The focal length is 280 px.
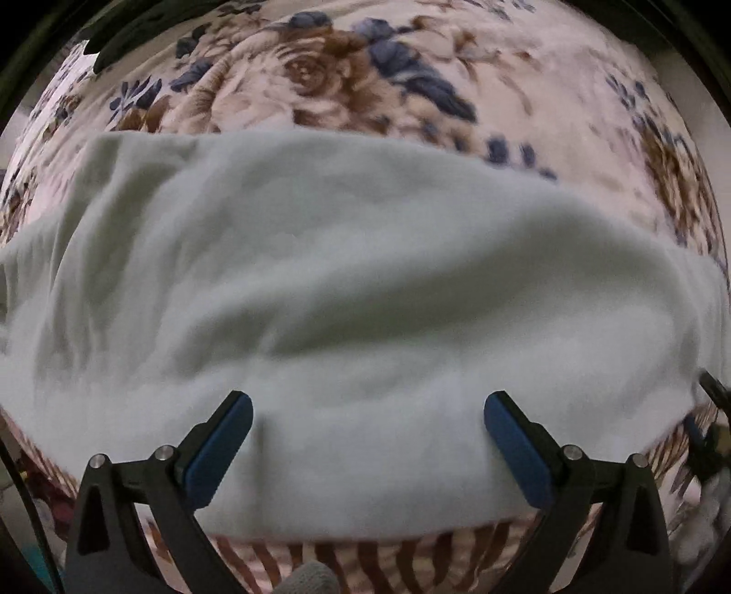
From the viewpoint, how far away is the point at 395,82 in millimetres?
141

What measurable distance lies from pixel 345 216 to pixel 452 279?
0.181ft

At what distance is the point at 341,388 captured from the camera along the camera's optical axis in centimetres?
11.4

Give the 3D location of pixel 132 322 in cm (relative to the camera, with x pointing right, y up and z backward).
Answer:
(-13.0, -0.7, -11.5)

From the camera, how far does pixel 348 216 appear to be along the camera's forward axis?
12.1cm

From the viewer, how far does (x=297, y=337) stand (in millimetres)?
117

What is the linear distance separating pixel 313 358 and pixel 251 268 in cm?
4.9

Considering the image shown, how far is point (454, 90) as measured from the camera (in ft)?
0.461

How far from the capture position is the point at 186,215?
0.377ft

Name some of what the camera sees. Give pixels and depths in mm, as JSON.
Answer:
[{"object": "floral blanket", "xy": [411, 78], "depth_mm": 141}, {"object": "pale green pants", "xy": [347, 283], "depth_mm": 115}]

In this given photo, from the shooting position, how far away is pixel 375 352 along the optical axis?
0.383 ft

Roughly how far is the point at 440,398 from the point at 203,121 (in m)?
0.226

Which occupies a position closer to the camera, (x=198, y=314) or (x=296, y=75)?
(x=198, y=314)

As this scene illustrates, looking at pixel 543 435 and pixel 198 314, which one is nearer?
pixel 543 435

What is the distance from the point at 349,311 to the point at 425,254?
0.132 ft

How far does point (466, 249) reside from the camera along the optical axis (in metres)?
0.119

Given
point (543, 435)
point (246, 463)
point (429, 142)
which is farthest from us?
point (429, 142)

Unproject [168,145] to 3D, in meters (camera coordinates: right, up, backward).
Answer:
(-0.121, 0.099, -0.116)
